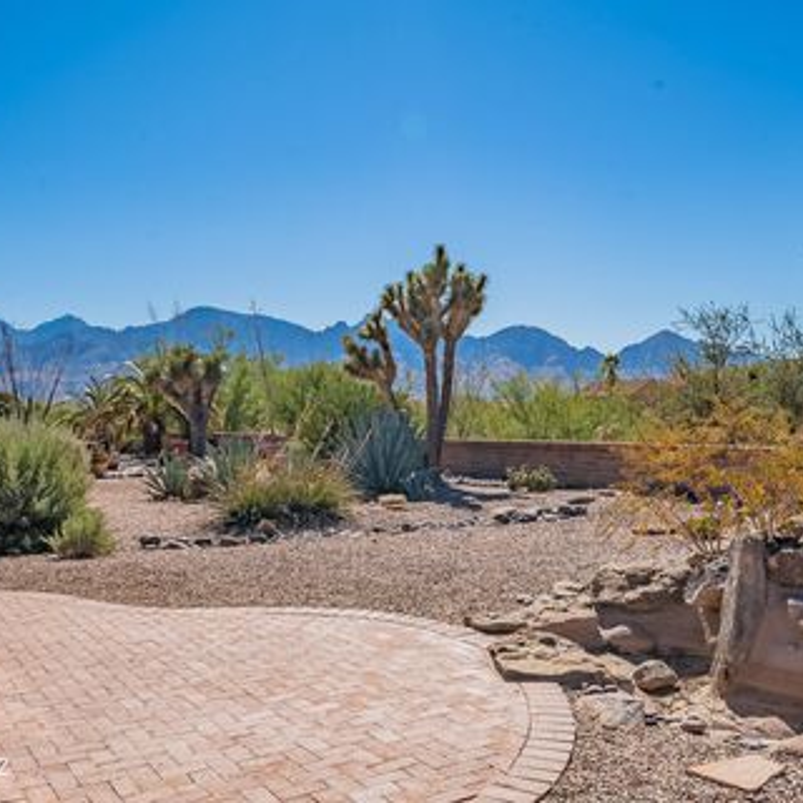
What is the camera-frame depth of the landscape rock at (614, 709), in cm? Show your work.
Edge pixels: (579, 710), (644, 707)
Physical size parallel to the image plane ~ 32.3 cm
Size in the image = sqrt((644 - 579)**2 + (710 - 707)**2) = 65 px
Focal length ~ 930 px
Distance = focal length * physical size / size in the image = 930 * 32.3 / 65 = 462.1 cm
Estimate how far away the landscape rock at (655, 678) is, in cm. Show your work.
Edge pixels: (632, 676), (678, 676)
Physical size parallel to the image plane ~ 26.4 cm
Size in the image = 678 - 632 = 46 px
Distance = focal length * physical size / size in the image = 930 * 26.4 / 46 = 533.7 cm
